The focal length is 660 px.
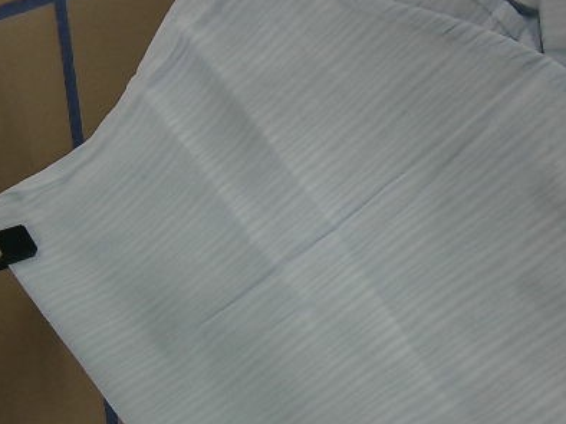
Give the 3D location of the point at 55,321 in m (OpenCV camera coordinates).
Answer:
(-0.157, 0.075, 0.453)

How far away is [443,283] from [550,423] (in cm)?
8.4

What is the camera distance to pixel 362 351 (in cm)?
36.3

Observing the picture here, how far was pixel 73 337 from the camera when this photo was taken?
0.446m

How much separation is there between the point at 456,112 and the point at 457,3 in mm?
53

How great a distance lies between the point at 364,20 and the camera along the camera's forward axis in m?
0.351

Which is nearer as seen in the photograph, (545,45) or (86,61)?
(545,45)

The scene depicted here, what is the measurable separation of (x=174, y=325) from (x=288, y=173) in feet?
0.401

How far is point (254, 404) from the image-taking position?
1.281ft

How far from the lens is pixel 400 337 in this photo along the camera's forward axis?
0.354 metres

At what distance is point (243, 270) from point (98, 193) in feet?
0.382

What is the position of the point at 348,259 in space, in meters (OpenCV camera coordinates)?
(0.036, 0.026, 0.363)

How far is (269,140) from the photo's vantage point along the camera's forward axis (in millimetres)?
377

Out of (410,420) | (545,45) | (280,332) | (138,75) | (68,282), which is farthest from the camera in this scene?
(68,282)

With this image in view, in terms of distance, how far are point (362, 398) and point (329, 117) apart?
6.11 inches

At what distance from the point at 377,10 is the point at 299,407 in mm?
222

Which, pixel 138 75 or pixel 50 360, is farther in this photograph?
pixel 50 360

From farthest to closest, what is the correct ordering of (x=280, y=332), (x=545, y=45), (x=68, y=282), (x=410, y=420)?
1. (x=68, y=282)
2. (x=280, y=332)
3. (x=410, y=420)
4. (x=545, y=45)

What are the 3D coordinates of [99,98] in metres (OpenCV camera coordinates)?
(-0.118, -0.073, 0.428)

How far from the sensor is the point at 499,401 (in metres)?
0.335

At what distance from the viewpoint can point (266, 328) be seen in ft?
1.261

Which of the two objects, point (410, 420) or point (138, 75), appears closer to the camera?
point (410, 420)

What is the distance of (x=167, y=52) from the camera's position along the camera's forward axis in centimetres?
40.3
